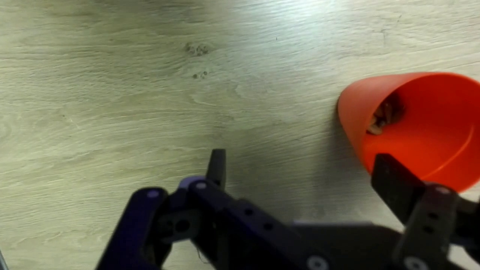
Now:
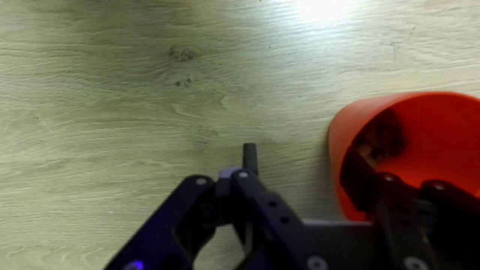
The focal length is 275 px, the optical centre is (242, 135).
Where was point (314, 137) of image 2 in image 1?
[319, 116]
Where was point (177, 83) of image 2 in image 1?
[195, 76]
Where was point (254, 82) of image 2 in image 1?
[263, 71]
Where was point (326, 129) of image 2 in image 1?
[329, 108]
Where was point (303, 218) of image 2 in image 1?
[312, 185]
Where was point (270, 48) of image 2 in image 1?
[277, 39]
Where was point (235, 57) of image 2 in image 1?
[246, 50]
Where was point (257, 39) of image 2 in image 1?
[265, 33]
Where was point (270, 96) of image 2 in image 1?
[279, 82]
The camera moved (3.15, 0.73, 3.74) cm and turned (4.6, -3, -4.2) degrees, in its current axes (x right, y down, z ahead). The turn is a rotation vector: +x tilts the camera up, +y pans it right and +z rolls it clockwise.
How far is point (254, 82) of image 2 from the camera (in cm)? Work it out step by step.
Same point in image 1: (263, 71)
Lens distortion: small
Without the rotation = (263, 71) rotated by (-4.6, 3, 4.2) degrees = (281, 96)
Parallax in x = 281 - 254 = 27 px
Pixels from centre = 281 - 242 = 39 px
Depth = (focal length * move right - pixels from centre * move ahead) / parallax = (275 * 3.15 - 39 * 3.74) / 27 = (866.25 - 145.86) / 27 = 720.39 / 27 = 26.7 cm
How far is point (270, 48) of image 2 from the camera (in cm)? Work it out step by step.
Same point in image 1: (277, 39)
Lens distortion: small
Without the rotation = (277, 39) rotated by (-4.6, 3, 4.2) degrees = (297, 66)
Parallax in x = 297 - 270 = 27 px
Pixels from centre = 297 - 242 = 55 px
Depth = (focal length * move right - pixels from centre * move ahead) / parallax = (275 * 3.15 - 55 * 3.74) / 27 = (866.25 - 205.7) / 27 = 660.55 / 27 = 24.5 cm
